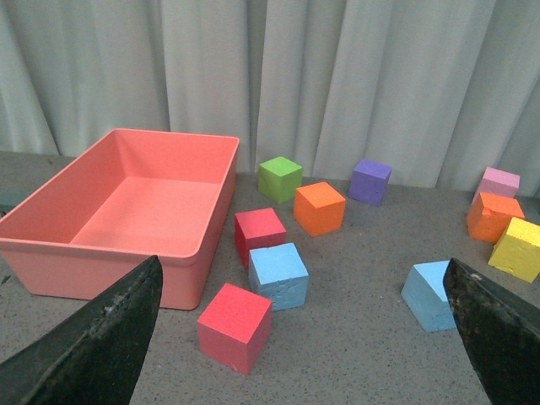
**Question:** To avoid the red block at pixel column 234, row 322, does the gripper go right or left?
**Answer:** right

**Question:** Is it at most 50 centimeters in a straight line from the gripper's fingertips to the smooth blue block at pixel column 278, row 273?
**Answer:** yes

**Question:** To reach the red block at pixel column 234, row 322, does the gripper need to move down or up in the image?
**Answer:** down

